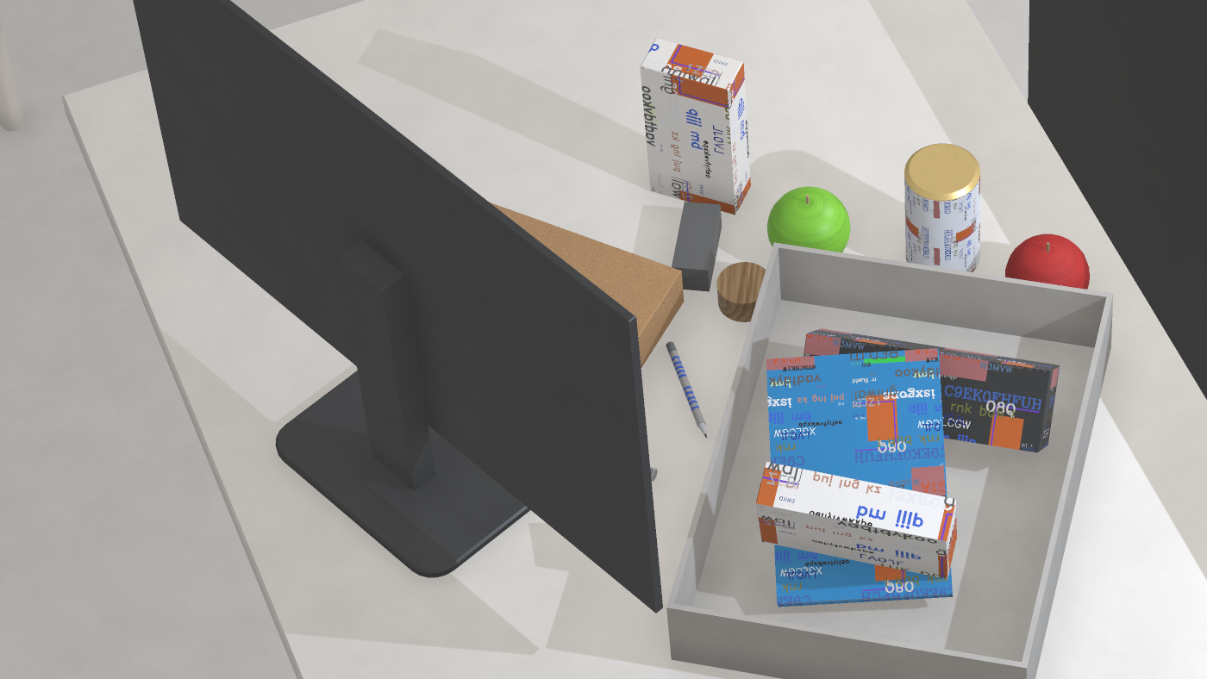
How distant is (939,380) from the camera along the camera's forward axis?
147.10 inches

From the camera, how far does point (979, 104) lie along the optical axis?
406.5cm

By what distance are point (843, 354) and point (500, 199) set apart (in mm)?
431

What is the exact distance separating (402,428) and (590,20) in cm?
58.1

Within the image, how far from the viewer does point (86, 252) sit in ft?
16.110

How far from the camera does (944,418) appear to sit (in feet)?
12.320

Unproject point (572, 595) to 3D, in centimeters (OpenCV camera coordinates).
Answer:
(-2.7, 21.7, 374.6)

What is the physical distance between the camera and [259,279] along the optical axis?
152.49 inches

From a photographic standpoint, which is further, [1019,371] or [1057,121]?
[1057,121]

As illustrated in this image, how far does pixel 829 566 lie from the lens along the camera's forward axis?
3699 mm

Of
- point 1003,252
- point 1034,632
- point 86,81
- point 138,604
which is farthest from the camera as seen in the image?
point 86,81

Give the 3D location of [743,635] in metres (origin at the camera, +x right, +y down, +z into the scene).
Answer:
(0.115, 0.244, 3.643)

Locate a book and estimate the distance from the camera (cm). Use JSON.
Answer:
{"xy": [861, 441], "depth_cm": 372.7}

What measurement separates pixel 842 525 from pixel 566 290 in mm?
373

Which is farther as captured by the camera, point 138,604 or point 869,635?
point 138,604

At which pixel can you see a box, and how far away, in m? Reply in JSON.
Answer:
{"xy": [696, 125], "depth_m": 3.924}

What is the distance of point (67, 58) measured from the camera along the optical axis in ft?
16.727

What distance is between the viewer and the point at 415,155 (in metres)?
3.460

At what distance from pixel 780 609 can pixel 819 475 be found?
5.86 inches
